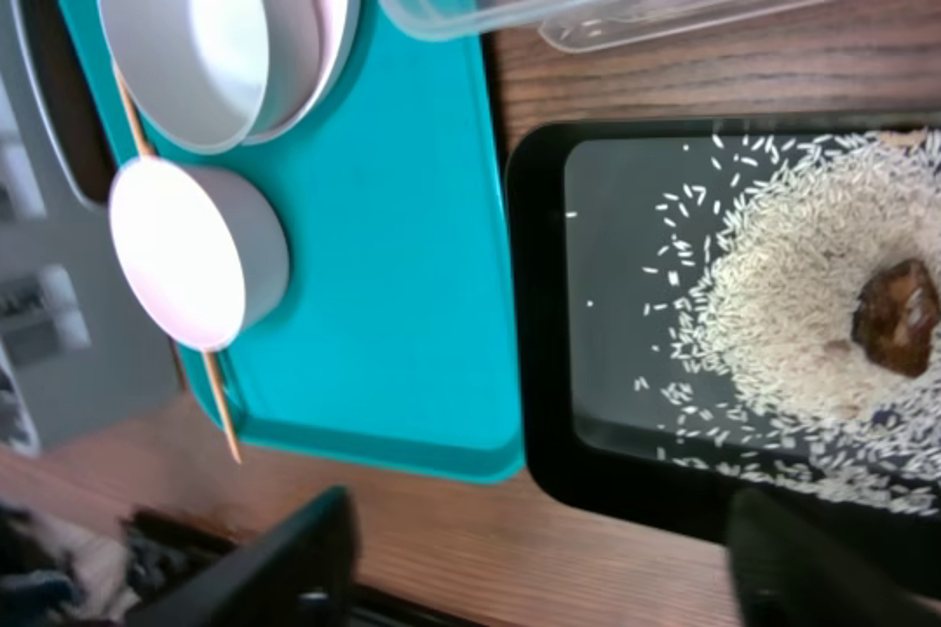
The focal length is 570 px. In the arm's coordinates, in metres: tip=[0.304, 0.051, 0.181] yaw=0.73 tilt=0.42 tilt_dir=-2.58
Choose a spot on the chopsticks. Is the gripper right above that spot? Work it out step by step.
Chopsticks: pixel (220, 404)
Going straight down, the gripper lands at: (709, 255)
Offset right in the picture ≈ -0.342 m
Offset up in the picture ≈ -0.150 m
Picture right, in the arm's axes = (cos(yaw), sin(yaw)) = (cos(0.73), sin(0.73)) = (0.745, 0.667)
Picture up, in the arm's axes = (-sin(yaw), cos(yaw)) = (-0.667, 0.745)
Move = offset right × picture right + offset up × picture up = -0.342 × (0.745, 0.667) + (-0.150) × (-0.667, 0.745) = (-0.155, -0.340) m
Goal = tip + move = (0.304, 0.051) + (-0.155, -0.340) = (0.149, -0.289) m
Length of the move = √((-0.155)² + (-0.340)²) = 0.374 m
Lined up (within 0.02 m)? 0.374 ≥ 0.02, so no
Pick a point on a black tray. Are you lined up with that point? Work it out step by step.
Black tray: pixel (546, 314)
Going straight down, the gripper lands at: (709, 255)
Offset right in the picture ≈ -0.075 m
Offset up in the picture ≈ -0.036 m
Picture right, in the arm's axes = (cos(yaw), sin(yaw)) = (cos(0.73), sin(0.73)) = (0.745, 0.667)
Picture up, in the arm's axes = (-sin(yaw), cos(yaw)) = (-0.667, 0.745)
Move = offset right × picture right + offset up × picture up = -0.075 × (0.745, 0.667) + (-0.036) × (-0.667, 0.745) = (-0.032, -0.077) m
Goal = tip + move = (0.304, 0.051) + (-0.032, -0.077) = (0.272, -0.026) m
Length of the move = √((-0.032)² + (-0.077)²) = 0.083 m
Lined up (within 0.02 m)? 0.083 ≥ 0.02, so no
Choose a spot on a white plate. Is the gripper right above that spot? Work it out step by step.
White plate: pixel (345, 35)
Going straight down, the gripper lands at: (709, 255)
Offset right in the picture ≈ -0.186 m
Offset up in the picture ≈ 0.097 m
Picture right, in the arm's axes = (cos(yaw), sin(yaw)) = (cos(0.73), sin(0.73)) = (0.745, 0.667)
Picture up, in the arm's axes = (-sin(yaw), cos(yaw)) = (-0.667, 0.745)
Move = offset right × picture right + offset up × picture up = -0.186 × (0.745, 0.667) + 0.097 × (-0.667, 0.745) = (-0.203, -0.052) m
Goal = tip + move = (0.304, 0.051) + (-0.203, -0.052) = (0.101, -0.001) m
Length of the move = √((-0.203)² + (-0.052)²) = 0.210 m
Lined up (within 0.02 m)? 0.210 ≥ 0.02, so no
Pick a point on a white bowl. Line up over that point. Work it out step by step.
White bowl: pixel (234, 61)
Going straight down, the gripper lands at: (709, 255)
Offset right in the picture ≈ -0.278 m
Offset up in the picture ≈ 0.088 m
Picture right, in the arm's axes = (cos(yaw), sin(yaw)) = (cos(0.73), sin(0.73)) = (0.745, 0.667)
Picture up, in the arm's axes = (-sin(yaw), cos(yaw)) = (-0.667, 0.745)
Move = offset right × picture right + offset up × picture up = -0.278 × (0.745, 0.667) + 0.088 × (-0.667, 0.745) = (-0.266, -0.120) m
Goal = tip + move = (0.304, 0.051) + (-0.266, -0.120) = (0.038, -0.069) m
Length of the move = √((-0.266)² + (-0.120)²) = 0.292 m
Lined up already (within 0.02 m)? 0.292 ≥ 0.02, so no
